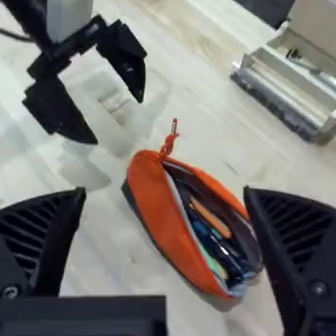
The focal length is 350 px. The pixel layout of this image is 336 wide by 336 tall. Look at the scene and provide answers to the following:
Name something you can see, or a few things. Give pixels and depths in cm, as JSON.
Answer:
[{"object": "bag", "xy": [163, 199], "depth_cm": 46.3}]

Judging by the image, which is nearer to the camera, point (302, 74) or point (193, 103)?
point (302, 74)

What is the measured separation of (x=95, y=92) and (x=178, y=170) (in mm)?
278

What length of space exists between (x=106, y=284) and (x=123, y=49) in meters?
0.315

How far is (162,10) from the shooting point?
0.763 metres

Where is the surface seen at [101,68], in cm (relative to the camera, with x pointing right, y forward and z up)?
(-12.8, 67.0, 19.1)

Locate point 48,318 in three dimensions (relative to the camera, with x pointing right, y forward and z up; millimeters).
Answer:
(-32, 95, -41)

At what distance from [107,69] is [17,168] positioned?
0.833ft

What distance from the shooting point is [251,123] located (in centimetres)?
61.8

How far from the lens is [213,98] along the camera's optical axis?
0.644 m

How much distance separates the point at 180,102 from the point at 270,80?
0.520ft

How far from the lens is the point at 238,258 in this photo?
1.534 ft

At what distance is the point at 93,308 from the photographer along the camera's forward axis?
97 millimetres

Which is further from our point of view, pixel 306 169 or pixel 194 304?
pixel 306 169

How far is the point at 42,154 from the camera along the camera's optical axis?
1.870ft

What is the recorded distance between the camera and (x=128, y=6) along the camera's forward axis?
76.6 centimetres

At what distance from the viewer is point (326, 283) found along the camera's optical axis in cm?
10.9

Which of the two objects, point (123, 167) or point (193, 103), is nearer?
point (123, 167)
